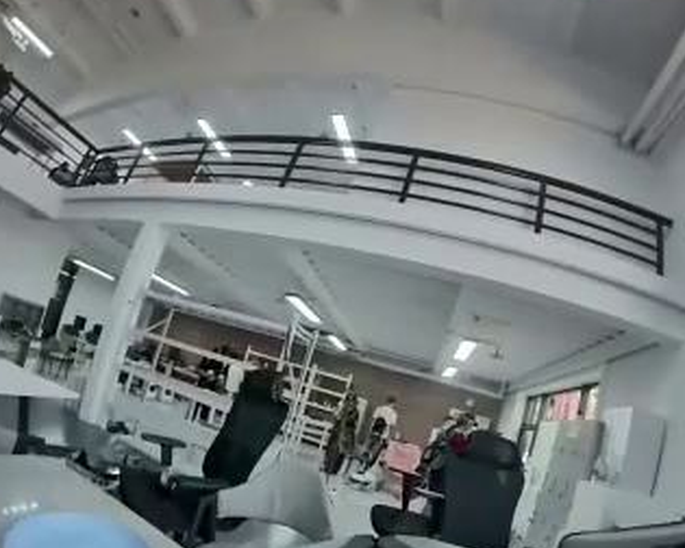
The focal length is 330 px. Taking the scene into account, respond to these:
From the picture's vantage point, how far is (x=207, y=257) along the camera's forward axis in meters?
5.00

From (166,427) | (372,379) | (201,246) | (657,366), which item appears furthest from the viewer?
(372,379)

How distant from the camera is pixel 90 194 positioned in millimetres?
4175

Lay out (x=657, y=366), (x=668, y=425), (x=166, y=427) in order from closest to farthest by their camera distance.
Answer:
(x=668, y=425)
(x=657, y=366)
(x=166, y=427)

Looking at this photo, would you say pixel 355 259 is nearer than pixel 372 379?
Yes

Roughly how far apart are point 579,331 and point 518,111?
277.0 cm

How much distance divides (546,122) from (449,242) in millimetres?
2373

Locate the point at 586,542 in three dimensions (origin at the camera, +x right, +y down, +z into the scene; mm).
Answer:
(124, 127, 102)

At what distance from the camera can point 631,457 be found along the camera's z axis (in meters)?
1.78

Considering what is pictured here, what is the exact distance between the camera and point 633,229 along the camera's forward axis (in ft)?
8.89

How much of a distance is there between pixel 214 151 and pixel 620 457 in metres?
5.43

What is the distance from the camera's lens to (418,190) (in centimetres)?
329.5

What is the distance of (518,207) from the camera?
3.02 meters

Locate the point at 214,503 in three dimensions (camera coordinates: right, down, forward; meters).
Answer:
(-0.496, 0.802, 0.968)

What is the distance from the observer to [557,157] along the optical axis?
3.34 m

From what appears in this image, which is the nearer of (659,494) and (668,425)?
(659,494)

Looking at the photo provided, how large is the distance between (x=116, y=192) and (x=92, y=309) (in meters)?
2.99

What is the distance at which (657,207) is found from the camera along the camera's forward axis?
2827mm

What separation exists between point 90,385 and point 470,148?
4.85 m

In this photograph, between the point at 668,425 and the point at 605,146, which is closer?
the point at 668,425

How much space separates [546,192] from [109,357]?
4.81 m

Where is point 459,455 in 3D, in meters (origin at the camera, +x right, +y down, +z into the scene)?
(0.615, 0.920, 1.455)

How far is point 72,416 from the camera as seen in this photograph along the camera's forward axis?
294.5 centimetres
